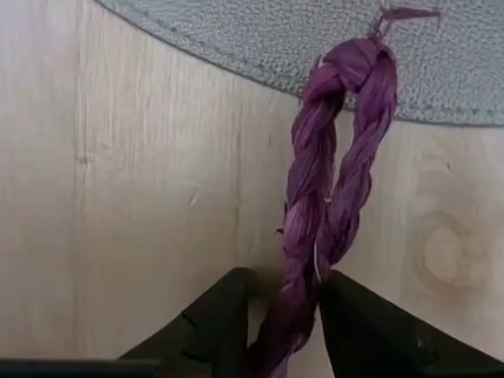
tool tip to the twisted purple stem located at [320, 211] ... 1.0 inches
